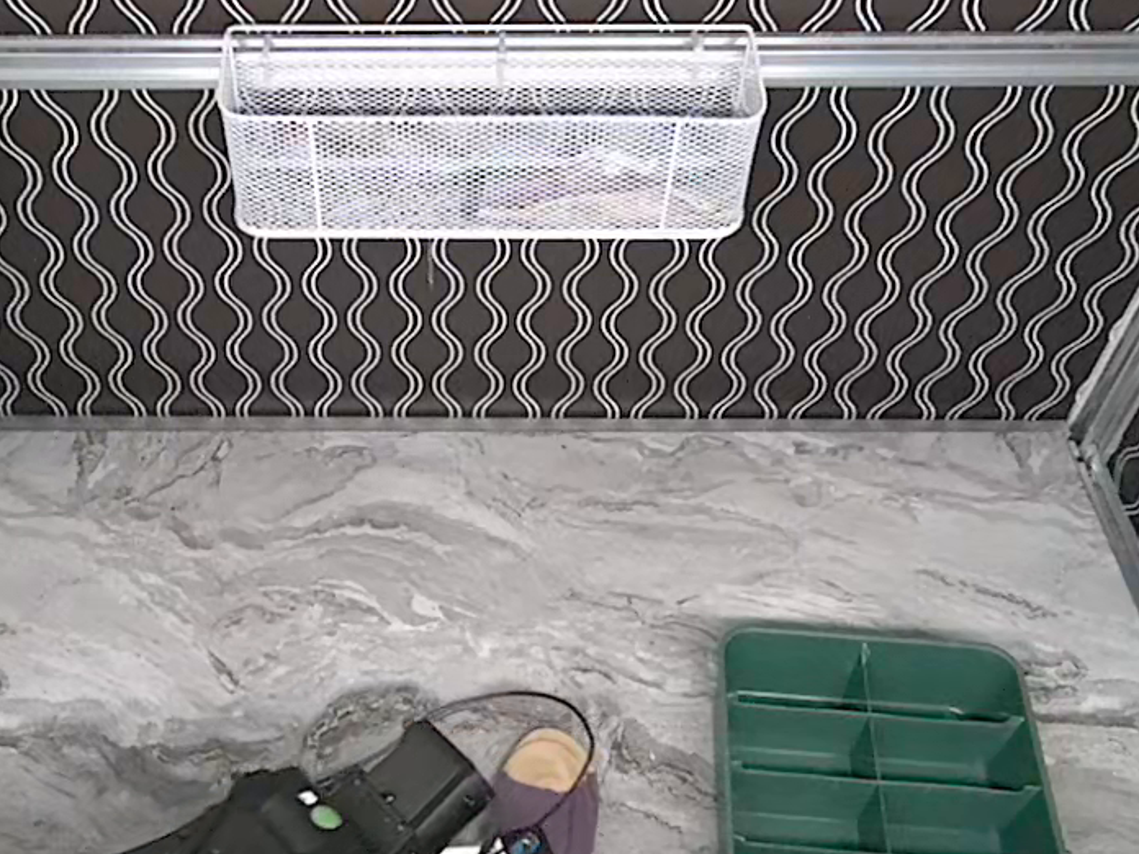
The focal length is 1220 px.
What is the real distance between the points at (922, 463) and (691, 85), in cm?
47.0
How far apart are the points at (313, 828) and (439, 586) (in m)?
0.51
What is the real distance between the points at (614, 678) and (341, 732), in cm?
23.8
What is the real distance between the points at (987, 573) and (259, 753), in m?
0.68
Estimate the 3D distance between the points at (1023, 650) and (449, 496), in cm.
53.0
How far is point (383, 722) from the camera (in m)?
1.02
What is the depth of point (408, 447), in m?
1.23
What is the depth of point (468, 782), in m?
0.69
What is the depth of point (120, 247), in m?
1.11
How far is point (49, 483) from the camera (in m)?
1.19
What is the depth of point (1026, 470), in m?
1.19
